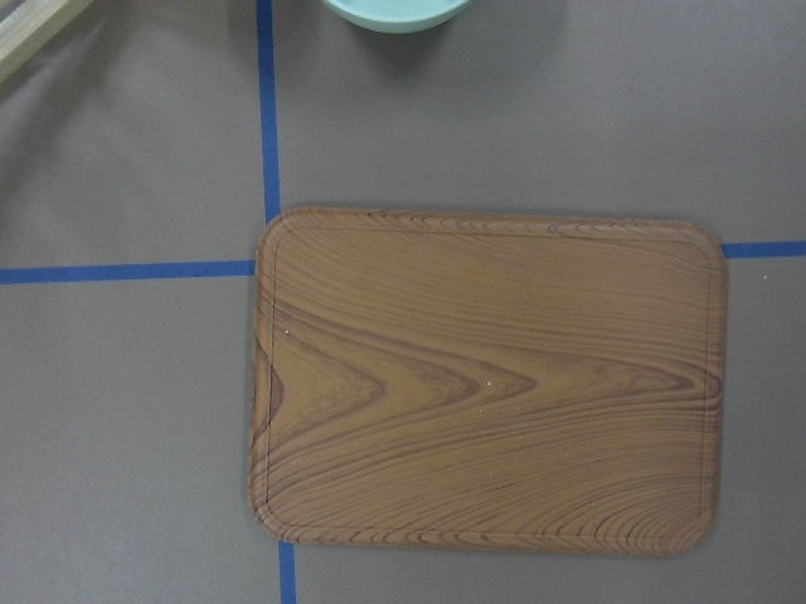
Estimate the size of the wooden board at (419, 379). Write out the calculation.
Real span: about 30.3 cm
Edges: (255, 373), (720, 390)
Span in the image = sqrt((720 - 255)^2 + (390 - 373)^2) = 465 px
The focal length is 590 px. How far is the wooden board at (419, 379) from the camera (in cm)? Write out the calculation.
Distance from the camera = focal length * real span / span in the image = 590 * 30.3 / 465 = 38.4 cm
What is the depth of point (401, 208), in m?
0.385
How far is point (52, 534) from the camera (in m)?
0.385
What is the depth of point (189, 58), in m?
0.385
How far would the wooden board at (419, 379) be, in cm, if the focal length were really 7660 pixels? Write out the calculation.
Distance from the camera = focal length * real span / span in the image = 7660 * 30.3 / 465 = 499.1 cm
